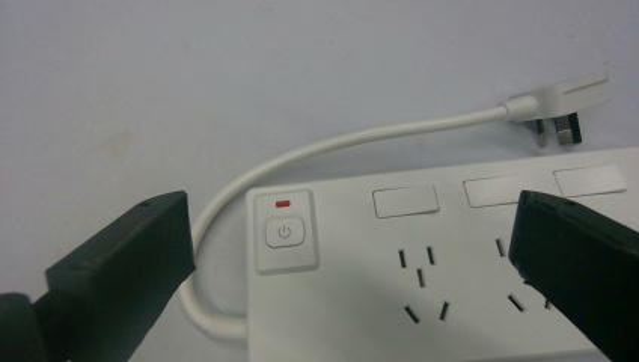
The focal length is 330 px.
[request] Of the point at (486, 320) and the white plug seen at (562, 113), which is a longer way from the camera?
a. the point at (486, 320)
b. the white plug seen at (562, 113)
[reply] b
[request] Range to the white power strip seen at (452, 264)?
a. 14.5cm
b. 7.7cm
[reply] a
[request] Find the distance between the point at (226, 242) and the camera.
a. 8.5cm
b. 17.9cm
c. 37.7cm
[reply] b
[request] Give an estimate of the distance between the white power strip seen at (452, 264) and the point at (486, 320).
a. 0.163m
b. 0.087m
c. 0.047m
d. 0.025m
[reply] d
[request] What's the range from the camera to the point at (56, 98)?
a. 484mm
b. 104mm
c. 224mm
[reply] c
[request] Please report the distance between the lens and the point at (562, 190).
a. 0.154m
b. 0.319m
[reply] a
